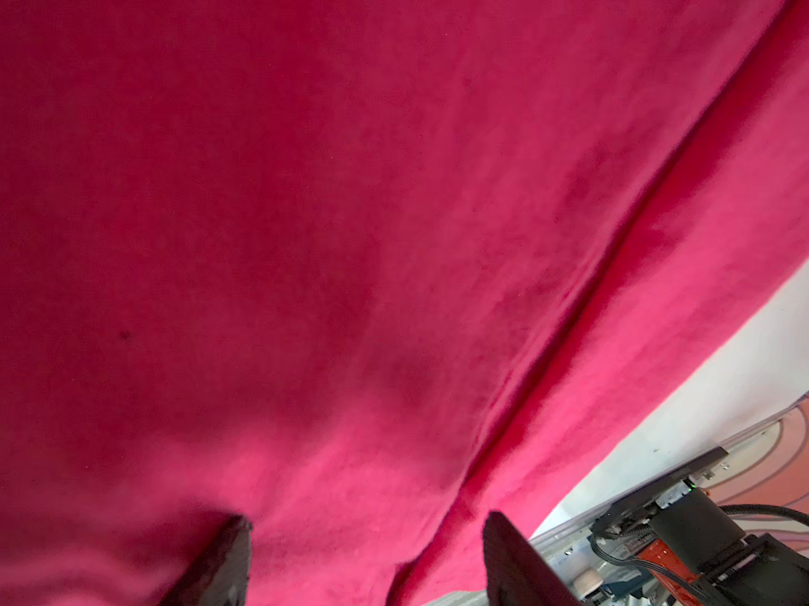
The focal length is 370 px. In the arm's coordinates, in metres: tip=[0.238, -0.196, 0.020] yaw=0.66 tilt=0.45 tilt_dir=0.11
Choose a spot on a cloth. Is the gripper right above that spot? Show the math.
Cloth: at (293, 288)
Where the gripper would land: (340, 484)
Error right in the image ≈ -0.005 m
Error up in the image ≈ 0.062 m
Image right, in the arm's axes = (cos(yaw), sin(yaw)) = (cos(0.66), sin(0.66)) = (0.790, 0.613)
Image up, in the arm's axes = (-sin(yaw), cos(yaw)) = (-0.613, 0.790)
Move = error right · image right + error up · image up = -0.005 · (0.790, 0.613) + 0.062 · (-0.613, 0.790) = (-0.042, 0.046) m
Target = tip + move = (0.238, -0.196) + (-0.042, 0.046) = (0.196, -0.150) m
Length of the move = √((-0.042)² + 0.046²) = 0.062 m
Lined up (within 0.02 m)? 0.062 ≥ 0.02, so no
